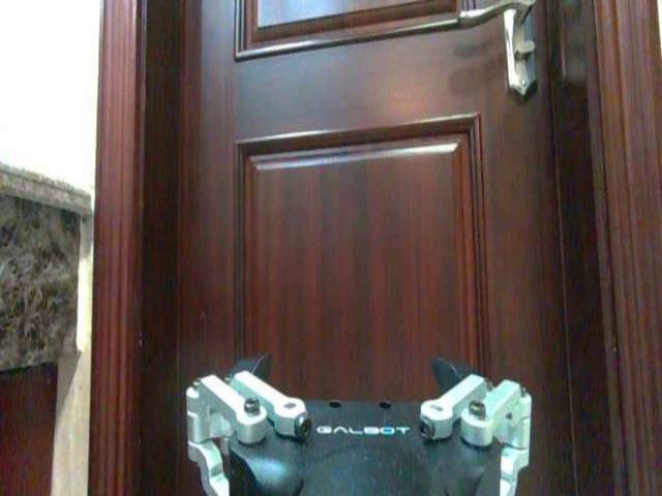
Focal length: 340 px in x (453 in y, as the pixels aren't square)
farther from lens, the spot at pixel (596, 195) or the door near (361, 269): The door near (361, 269)
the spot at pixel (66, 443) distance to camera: 55.8 centimetres
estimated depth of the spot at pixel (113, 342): 53.6 centimetres
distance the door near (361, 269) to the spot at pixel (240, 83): 36.5 centimetres
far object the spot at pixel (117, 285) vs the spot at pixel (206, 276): The spot at pixel (206, 276)
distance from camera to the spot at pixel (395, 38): 61.8 centimetres
